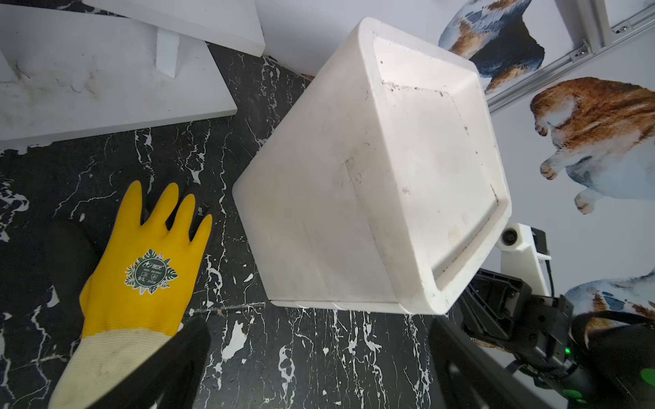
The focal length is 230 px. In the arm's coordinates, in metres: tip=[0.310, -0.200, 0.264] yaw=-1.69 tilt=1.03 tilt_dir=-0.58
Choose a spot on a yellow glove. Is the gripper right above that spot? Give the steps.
Yellow glove: pixel (137, 290)
Spot straight below the gripper: (199, 314)
Error right in the image ≈ -0.066 m
Error up in the image ≈ 0.022 m
Image right, in the arm's axes = (cos(yaw), sin(yaw)) = (cos(-1.69), sin(-1.69)) = (-0.119, -0.993)
Image up, in the arm's axes = (-sin(yaw), cos(yaw)) = (0.993, -0.119)
Move = error right × image right + error up × image up = -0.066 × (-0.119, -0.993) + 0.022 × (0.993, -0.119) = (0.030, 0.063) m
Target = tip + move = (0.310, -0.200) + (0.030, 0.063) = (0.340, -0.137) m
Length of the move = √(0.030² + 0.063²) = 0.070 m
Lined up (within 0.02 m)? 0.070 ≥ 0.02, so no
